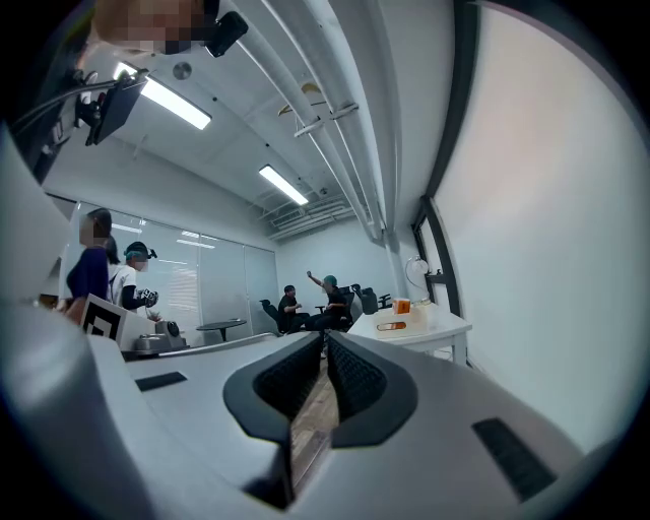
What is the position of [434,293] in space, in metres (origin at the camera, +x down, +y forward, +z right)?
(0.540, 2.035, 1.693)

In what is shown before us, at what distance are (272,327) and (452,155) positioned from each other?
14.215 feet

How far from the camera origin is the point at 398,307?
615 mm

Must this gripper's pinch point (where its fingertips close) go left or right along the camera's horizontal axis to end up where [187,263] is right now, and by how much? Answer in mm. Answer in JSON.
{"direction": "left", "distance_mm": 2419}

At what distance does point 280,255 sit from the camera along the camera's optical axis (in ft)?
14.681

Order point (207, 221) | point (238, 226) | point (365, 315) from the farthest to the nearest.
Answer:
point (238, 226) → point (207, 221) → point (365, 315)

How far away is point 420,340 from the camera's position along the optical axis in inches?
20.68

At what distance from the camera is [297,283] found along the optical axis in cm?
412.4

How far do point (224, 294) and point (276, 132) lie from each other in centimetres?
302.0

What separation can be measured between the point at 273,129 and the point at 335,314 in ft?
10.349

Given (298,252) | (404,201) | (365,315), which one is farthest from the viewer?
(298,252)

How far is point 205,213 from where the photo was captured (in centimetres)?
263.5

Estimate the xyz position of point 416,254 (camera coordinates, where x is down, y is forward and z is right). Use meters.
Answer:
(-0.056, 2.207, 1.465)

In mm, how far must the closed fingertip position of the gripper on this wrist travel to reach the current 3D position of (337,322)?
2817

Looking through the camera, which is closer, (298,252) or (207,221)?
(207,221)

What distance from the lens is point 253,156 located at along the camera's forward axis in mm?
2319

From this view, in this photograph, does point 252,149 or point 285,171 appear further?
point 285,171

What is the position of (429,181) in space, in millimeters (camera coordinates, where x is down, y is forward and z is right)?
(-698, 1149, 953)

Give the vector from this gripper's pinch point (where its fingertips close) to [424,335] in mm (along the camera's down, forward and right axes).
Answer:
(269, 423, 421)

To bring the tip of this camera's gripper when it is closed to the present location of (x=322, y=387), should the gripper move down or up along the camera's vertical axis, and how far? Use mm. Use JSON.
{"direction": "down", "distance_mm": 1341}

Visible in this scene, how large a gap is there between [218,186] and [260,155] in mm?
1465

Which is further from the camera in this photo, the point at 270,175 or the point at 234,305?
the point at 234,305

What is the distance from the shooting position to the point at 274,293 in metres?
4.011

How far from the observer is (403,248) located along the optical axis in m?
2.304

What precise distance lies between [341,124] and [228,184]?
310.7 centimetres

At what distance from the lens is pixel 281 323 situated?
2.985m

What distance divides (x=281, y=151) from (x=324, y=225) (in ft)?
7.313
